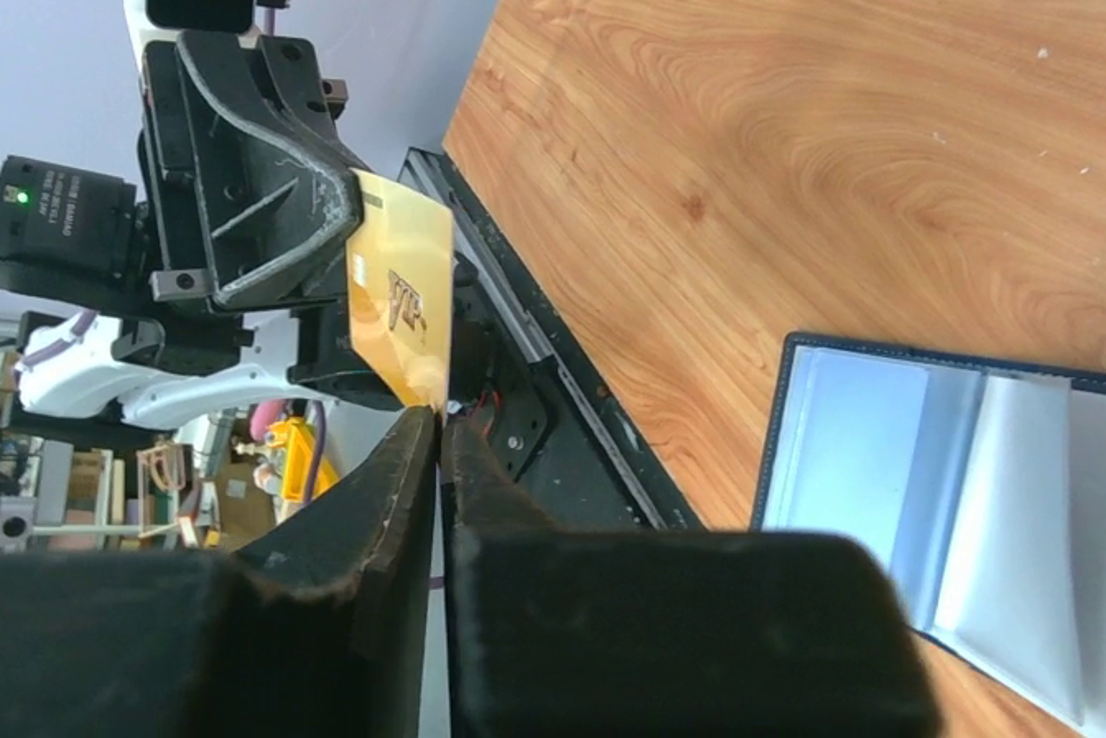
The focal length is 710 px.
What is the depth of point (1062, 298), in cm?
23.2
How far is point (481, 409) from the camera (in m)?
0.534
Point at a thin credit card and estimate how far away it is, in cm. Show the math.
Pixel: (400, 242)
Edges: (399, 185), (399, 399)
Apparent span = 399 - 185 = 214 px
True span ~ 5.3 cm
Depth = focal length * true span / apparent span = 710 * 5.3 / 214 = 17.6 cm
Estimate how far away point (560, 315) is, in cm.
48.0
